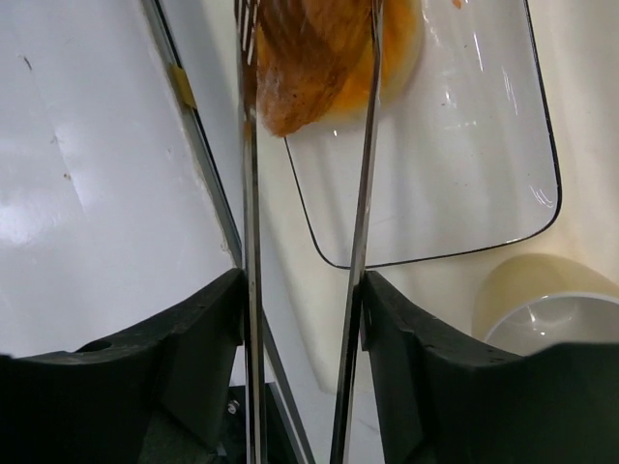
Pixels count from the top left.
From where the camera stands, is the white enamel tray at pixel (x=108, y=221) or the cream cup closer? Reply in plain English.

I'd say the cream cup.

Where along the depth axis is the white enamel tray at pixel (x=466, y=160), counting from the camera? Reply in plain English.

Approximately 238 millimeters.

